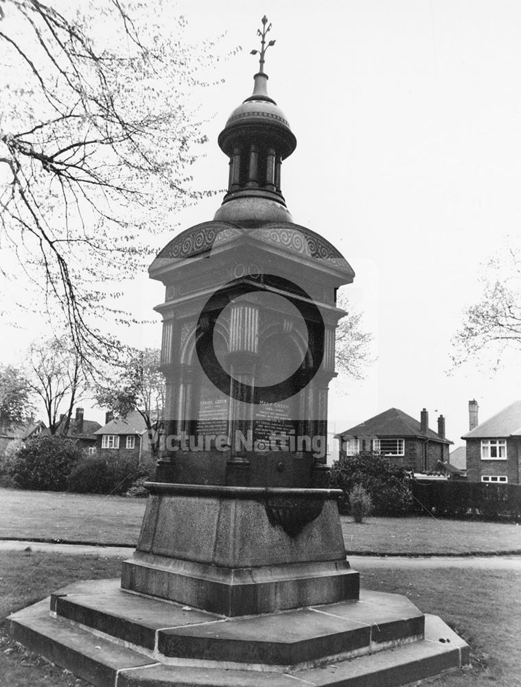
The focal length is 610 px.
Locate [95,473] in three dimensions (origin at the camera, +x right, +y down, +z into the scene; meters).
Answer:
(-9.00, 7.11, 33.50)

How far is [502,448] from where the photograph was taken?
4222 centimetres

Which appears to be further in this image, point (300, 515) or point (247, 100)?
point (247, 100)

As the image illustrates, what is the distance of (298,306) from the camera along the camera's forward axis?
25.7ft

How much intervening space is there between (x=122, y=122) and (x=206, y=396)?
12.0ft

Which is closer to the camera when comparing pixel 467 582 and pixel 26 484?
pixel 467 582

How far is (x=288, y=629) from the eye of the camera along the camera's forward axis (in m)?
5.65

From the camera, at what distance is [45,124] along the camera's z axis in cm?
832

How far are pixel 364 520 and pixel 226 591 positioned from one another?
56.0ft

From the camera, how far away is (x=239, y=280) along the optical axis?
7242 mm

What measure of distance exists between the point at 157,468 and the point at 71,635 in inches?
92.9

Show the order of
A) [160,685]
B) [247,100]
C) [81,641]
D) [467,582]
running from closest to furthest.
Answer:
[160,685] → [81,641] → [247,100] → [467,582]

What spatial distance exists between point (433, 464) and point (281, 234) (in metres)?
45.0

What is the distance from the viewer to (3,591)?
28.4 feet

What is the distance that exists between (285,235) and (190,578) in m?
4.12

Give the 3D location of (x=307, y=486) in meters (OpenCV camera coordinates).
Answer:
(0.58, 1.76, 7.52)

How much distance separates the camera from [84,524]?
59.1ft

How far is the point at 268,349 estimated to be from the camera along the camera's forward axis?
7719 mm

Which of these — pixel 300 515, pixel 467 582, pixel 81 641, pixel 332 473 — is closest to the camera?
pixel 81 641

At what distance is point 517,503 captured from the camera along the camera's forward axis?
27.0 meters

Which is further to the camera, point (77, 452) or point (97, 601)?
point (77, 452)

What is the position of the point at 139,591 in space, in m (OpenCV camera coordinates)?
(-1.40, 2.87, 7.11)

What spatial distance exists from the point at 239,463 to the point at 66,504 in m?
20.7
